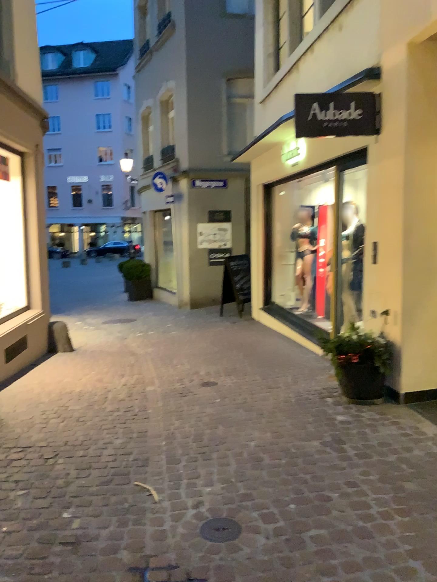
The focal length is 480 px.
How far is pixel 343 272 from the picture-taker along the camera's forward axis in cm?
499

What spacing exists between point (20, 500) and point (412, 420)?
268cm

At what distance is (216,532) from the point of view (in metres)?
2.28

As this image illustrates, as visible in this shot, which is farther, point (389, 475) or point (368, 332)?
point (368, 332)

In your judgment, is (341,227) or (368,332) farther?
(341,227)

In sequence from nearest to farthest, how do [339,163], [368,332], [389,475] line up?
[389,475]
[368,332]
[339,163]

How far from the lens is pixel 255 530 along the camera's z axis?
2287 mm

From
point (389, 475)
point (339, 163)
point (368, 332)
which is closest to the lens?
point (389, 475)

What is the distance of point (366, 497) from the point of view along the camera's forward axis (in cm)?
253

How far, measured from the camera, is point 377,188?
4211mm

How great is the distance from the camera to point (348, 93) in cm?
427

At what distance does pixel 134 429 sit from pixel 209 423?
574 millimetres

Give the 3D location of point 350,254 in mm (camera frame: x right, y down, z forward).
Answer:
(1323, -299, 4809)

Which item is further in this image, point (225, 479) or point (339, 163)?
point (339, 163)

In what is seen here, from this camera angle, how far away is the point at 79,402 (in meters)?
4.30

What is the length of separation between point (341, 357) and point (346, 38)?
2.82 metres

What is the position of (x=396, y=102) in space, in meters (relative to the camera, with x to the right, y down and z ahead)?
(1.45, -1.48, 3.92)

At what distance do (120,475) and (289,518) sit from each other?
1060 mm

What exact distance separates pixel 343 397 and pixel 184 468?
1737 millimetres

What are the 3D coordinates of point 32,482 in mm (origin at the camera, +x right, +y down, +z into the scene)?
(-1074, 1143, 2795)

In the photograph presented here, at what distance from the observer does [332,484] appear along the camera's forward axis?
269 centimetres

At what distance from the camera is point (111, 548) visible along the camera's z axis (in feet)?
7.14

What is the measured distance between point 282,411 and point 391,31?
3.18 metres
